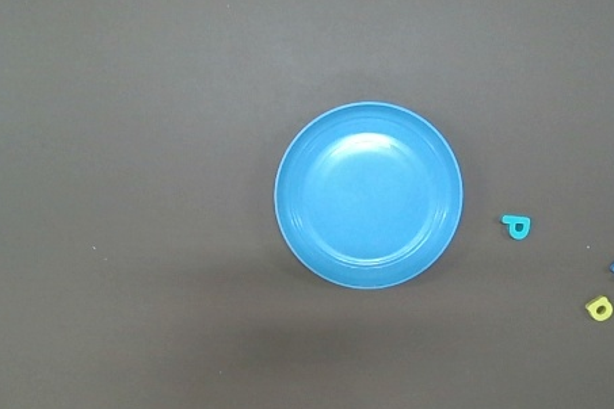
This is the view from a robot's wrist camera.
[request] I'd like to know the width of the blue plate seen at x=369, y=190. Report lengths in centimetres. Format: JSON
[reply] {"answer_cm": 19.4}
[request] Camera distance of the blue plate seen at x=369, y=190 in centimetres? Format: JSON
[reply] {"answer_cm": 56.8}
